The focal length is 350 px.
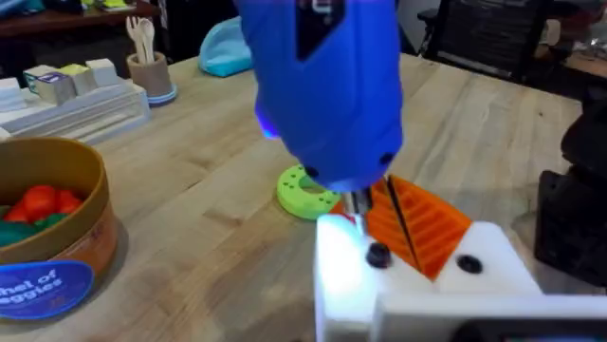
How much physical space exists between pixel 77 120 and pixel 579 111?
3.060 feet

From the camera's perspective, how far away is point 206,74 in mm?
696

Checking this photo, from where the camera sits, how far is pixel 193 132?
0.523 meters

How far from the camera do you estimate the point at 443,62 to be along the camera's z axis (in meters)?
1.759

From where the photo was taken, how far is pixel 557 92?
163.3 centimetres

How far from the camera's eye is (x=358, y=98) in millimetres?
99

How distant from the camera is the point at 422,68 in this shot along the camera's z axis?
84.8 cm

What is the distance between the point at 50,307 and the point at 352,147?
0.285m

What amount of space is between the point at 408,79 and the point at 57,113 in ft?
2.180

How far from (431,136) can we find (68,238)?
524mm

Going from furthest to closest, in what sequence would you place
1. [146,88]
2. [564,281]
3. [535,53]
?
[535,53], [146,88], [564,281]

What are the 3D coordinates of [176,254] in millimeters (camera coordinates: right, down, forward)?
(-124, 79, 344)

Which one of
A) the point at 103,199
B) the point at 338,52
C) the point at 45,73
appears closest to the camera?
the point at 338,52

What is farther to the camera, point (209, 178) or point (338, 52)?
point (209, 178)

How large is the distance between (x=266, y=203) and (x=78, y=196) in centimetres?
19.3

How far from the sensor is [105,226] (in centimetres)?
28.8

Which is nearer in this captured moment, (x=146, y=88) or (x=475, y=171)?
(x=475, y=171)

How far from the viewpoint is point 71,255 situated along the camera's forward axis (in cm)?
25.4

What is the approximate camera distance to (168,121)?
54.1 cm

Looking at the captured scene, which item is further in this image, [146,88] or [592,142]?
[146,88]

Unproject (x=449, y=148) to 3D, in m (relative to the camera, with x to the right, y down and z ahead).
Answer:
(0.239, -0.042, 0.558)

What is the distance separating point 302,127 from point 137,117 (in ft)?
1.591

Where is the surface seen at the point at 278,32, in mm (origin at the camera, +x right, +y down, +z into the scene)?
(-6, -39, 96)
